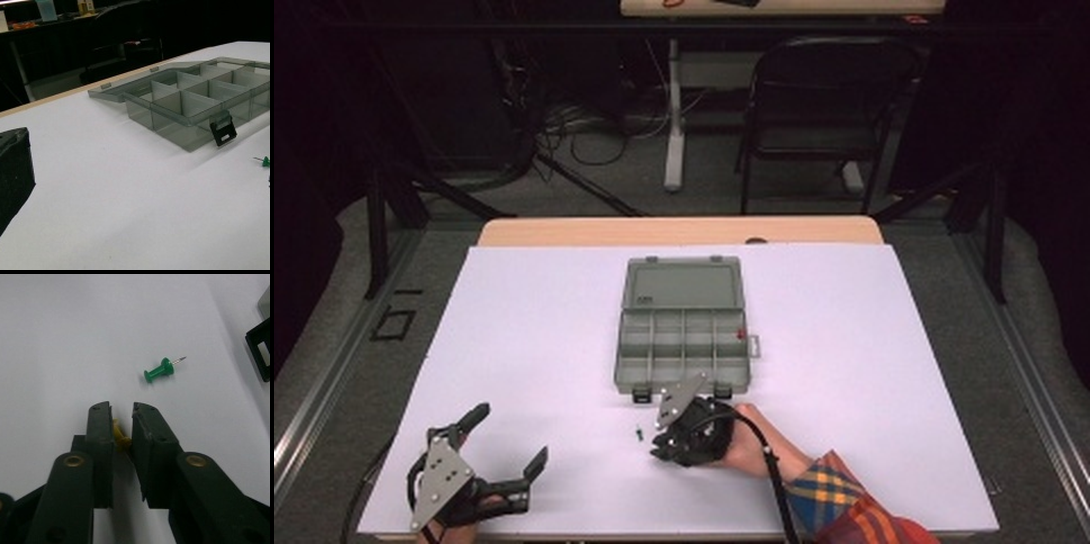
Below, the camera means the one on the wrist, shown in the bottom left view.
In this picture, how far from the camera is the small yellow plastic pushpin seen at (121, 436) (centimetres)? 9.8 cm from the camera.
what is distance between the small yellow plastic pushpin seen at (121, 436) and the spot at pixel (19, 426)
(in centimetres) approx 5.2 cm
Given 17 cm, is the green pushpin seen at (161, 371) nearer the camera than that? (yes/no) Yes.
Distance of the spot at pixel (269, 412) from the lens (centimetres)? The depth is 12.5 cm.
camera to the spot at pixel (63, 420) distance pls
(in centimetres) 11.5 cm, roughly.
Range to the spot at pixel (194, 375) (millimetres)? The camera is 129 mm from the spot at pixel (194, 375).
